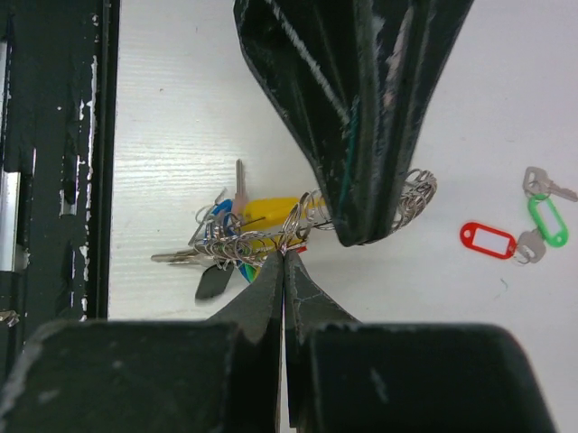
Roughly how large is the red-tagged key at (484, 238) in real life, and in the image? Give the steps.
Real size ~ 4.8 cm
Opposite edges: (461, 231), (515, 249)
Size in the image = sqrt((515 - 461)**2 + (249 - 231)**2) = 57 px
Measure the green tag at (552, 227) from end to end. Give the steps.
Real size ~ 4.7 cm
Opposite edges: (535, 196), (562, 245)
Size in the image = sqrt((562 - 535)**2 + (245 - 196)**2) = 56 px
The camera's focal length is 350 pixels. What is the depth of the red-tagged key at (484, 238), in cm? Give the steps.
Depth = focal length * real size / size in the image = 350 * 4.8 / 57 = 29.5 cm
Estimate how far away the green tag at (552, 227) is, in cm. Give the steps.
Depth = focal length * real size / size in the image = 350 * 4.7 / 56 = 29.4 cm
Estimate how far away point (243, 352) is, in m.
0.039
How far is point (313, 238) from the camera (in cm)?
26.7
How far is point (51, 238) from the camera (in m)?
0.243
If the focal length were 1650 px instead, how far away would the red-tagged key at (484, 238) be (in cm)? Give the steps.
Depth = focal length * real size / size in the image = 1650 * 4.8 / 57 = 138.9 cm
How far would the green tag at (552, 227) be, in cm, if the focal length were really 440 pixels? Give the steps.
Depth = focal length * real size / size in the image = 440 * 4.7 / 56 = 36.9 cm
